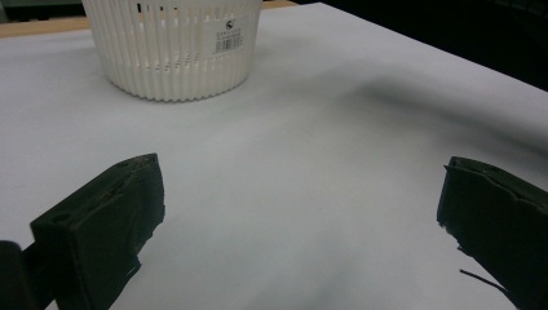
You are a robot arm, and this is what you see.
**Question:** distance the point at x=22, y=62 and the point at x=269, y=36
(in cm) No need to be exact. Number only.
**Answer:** 29

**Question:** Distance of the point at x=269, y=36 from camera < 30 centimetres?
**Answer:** nope

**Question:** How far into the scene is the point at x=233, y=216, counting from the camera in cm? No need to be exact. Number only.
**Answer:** 18

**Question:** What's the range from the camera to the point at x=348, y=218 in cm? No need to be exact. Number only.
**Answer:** 19

